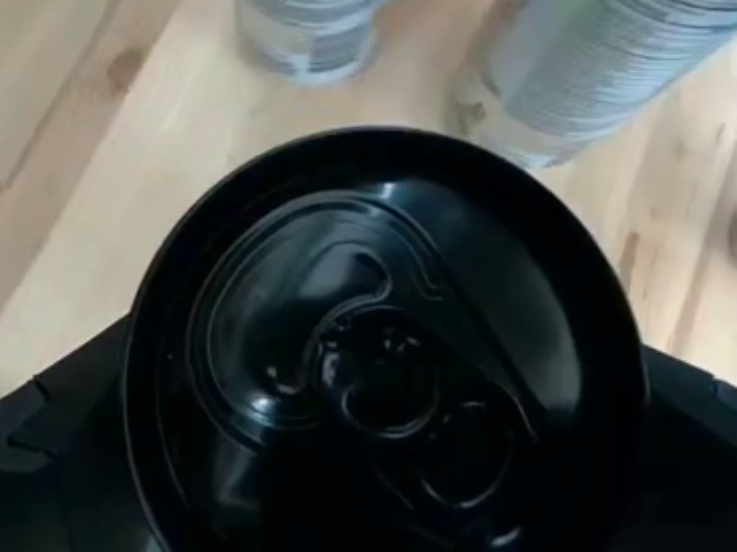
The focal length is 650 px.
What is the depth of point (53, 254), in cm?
24.0
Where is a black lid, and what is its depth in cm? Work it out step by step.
Position in the image: (383, 381)
Edges: (127, 352), (639, 349)
Size in pixels = √((639 - 127)² + (352 - 349)²) = 512 px
Actual size ≈ 5.5 cm
Depth = focal length · actual size / size in pixels = 650 · 5.5 / 512 = 7.0 cm
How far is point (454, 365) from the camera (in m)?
0.069
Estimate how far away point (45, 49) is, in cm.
41.7
